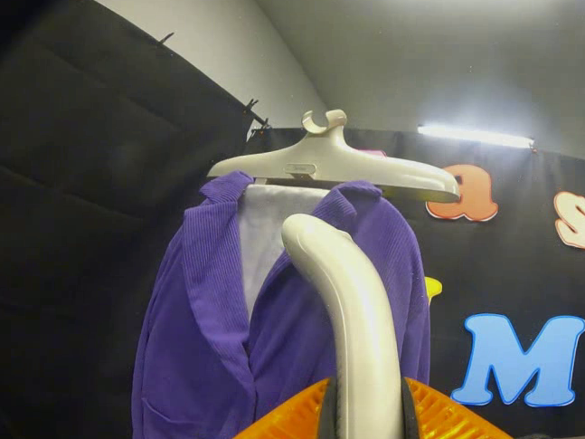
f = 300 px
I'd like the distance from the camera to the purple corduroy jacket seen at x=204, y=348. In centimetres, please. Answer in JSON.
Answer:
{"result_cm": 29.2}
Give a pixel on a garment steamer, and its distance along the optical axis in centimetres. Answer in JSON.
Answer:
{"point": [363, 367], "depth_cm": 10.8}
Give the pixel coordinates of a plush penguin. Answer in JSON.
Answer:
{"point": null}
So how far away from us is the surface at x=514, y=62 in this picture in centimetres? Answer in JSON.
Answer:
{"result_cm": 160.9}
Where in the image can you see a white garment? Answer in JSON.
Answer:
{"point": [268, 240]}
